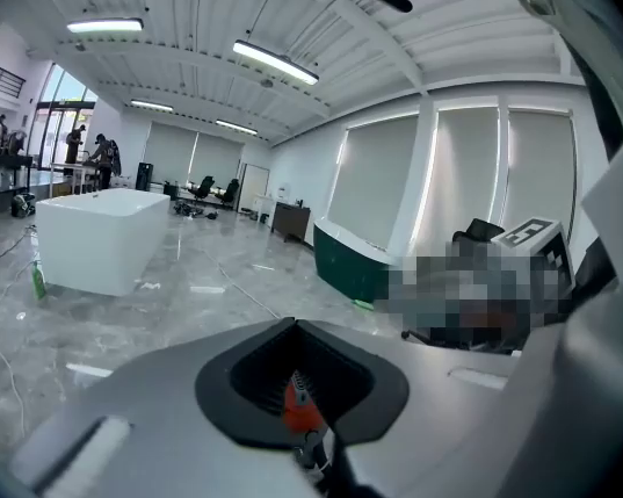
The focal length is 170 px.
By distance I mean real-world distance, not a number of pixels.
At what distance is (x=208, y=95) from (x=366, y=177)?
4134mm

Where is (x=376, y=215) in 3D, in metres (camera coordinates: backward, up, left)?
(-2.601, 0.507, -1.005)

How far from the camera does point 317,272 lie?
238.3 cm

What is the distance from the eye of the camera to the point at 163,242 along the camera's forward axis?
175.1cm

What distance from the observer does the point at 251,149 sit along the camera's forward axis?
4.995 metres

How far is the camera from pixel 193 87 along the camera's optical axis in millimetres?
2427

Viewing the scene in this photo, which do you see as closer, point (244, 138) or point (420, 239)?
point (420, 239)

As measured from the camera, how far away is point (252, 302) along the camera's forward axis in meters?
1.344

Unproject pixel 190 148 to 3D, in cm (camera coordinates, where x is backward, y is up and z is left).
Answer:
(-404.2, 303.7, 360.4)

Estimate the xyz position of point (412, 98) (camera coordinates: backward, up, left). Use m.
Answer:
(-1.864, 2.146, -1.537)

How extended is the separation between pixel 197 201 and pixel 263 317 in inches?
229.86

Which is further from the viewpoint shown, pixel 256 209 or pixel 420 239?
pixel 256 209

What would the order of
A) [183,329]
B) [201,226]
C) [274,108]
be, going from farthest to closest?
[274,108], [201,226], [183,329]

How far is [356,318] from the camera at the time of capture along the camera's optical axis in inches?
61.58

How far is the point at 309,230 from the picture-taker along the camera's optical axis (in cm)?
377.3

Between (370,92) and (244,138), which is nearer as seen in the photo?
(370,92)

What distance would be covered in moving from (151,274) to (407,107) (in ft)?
12.159

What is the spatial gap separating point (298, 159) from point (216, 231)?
2920mm

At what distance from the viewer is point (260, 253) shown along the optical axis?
2.507 m

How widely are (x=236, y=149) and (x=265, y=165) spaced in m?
1.124

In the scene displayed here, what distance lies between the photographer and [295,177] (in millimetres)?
4430

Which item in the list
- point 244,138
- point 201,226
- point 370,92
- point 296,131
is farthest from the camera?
point 244,138

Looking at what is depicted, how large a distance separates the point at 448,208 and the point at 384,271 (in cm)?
109.6
